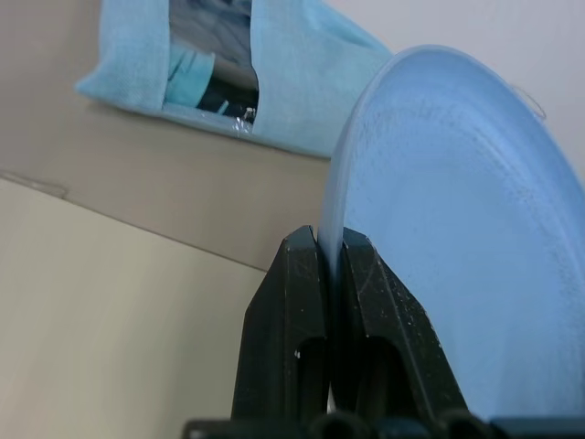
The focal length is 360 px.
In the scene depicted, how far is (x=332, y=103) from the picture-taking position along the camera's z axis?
14.42 inches

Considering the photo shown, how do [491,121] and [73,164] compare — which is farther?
[73,164]

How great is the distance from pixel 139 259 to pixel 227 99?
0.498ft

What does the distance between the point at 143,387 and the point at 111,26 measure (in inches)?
11.00

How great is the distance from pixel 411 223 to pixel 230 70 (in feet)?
0.779

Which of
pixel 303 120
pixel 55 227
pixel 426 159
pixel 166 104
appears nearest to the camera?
pixel 426 159

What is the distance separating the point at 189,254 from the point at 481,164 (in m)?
0.180

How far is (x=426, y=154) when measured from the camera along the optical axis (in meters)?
0.156

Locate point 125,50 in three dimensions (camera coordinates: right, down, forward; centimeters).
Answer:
(-12.5, -12.9, 27.1)

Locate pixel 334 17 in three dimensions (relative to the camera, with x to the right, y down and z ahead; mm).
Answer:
(52, -245, 430)

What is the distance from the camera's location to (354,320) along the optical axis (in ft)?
0.212

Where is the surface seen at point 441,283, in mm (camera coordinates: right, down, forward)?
(59, 24, 141)

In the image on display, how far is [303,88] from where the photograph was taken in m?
0.351

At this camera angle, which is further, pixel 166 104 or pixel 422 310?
pixel 166 104

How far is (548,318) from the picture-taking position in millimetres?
177

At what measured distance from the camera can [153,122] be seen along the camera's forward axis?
294 mm

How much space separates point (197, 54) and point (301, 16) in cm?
17.2

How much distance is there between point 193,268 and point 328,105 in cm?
21.9

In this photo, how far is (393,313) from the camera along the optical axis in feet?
0.215

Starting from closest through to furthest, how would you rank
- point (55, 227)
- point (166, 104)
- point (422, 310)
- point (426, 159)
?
point (422, 310), point (426, 159), point (55, 227), point (166, 104)

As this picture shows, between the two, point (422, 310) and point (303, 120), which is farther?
point (303, 120)

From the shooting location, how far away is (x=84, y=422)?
163 millimetres

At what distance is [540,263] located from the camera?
0.189 meters
